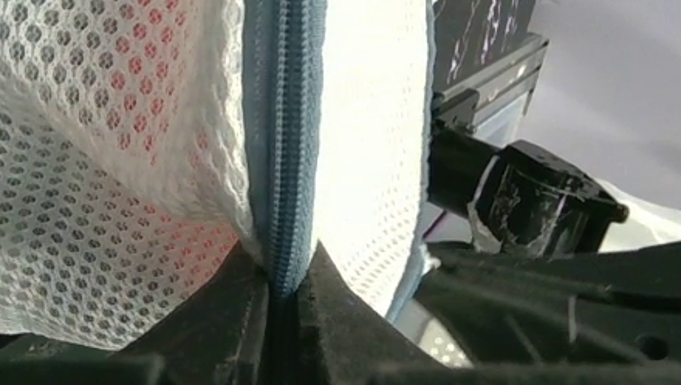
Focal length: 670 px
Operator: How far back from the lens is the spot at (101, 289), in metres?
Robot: 0.142 m
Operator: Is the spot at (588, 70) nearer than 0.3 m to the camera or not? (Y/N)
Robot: N
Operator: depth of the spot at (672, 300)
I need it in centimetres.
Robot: 22.7 cm
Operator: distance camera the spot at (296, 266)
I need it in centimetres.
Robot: 10.8 cm
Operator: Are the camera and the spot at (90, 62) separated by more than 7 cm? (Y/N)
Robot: Y
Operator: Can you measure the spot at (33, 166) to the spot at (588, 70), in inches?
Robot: 27.2 in
